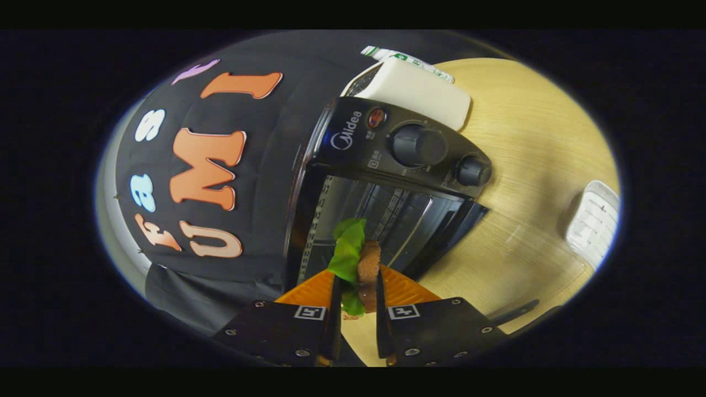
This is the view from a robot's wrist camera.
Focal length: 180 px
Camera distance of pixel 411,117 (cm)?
11.1cm

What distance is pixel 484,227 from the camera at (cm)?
16.8cm

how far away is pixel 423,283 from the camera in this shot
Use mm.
234mm

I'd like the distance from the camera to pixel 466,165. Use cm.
13.5cm

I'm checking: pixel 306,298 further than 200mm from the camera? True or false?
false

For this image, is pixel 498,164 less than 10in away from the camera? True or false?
true

